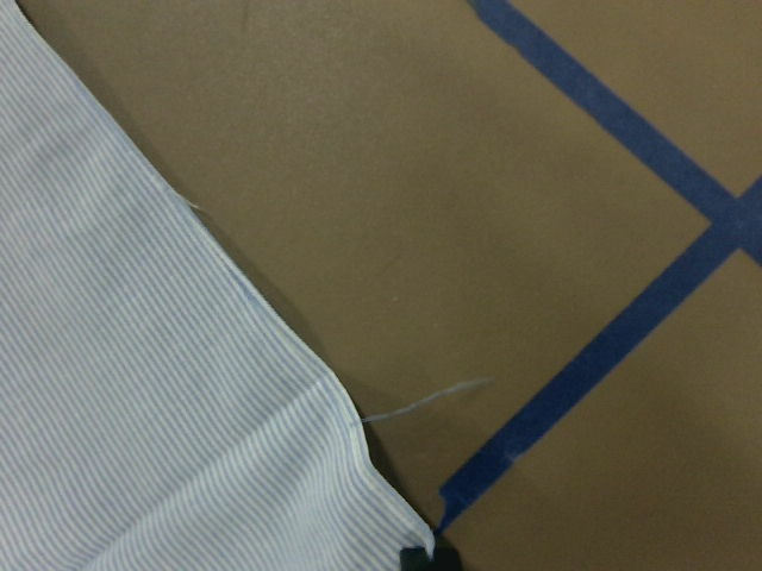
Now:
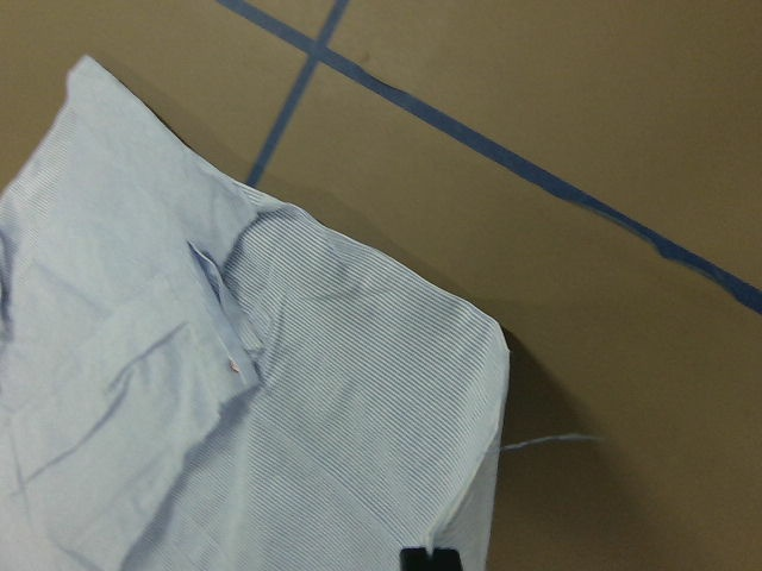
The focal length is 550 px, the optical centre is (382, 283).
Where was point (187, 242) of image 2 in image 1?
out of view
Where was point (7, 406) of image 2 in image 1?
out of view
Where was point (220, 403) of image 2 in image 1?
out of view
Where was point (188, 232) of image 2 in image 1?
out of view
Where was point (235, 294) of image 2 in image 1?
out of view
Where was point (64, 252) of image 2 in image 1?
out of view
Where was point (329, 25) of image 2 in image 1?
out of view
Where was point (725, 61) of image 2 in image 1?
out of view
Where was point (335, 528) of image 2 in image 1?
out of view
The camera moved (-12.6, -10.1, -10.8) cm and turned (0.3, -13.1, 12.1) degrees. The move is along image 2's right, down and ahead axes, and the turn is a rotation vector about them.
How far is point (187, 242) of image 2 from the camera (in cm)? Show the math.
In image 1: out of view, so can't triangulate
Estimated depth: about 41.3 cm
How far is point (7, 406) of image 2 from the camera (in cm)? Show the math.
In image 1: out of view, so can't triangulate
Estimated depth: about 49.9 cm
